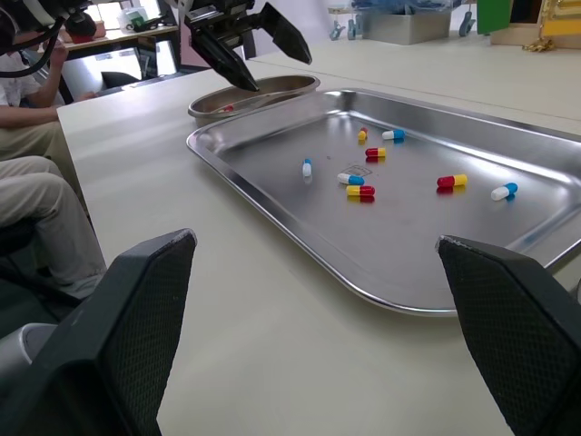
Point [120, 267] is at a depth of 7 cm.
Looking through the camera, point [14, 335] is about 32 cm away.
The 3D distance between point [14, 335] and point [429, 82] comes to 54 cm.
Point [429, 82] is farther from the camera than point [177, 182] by 15 cm.
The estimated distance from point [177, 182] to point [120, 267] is 25 cm.
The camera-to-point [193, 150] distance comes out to 31 cm.
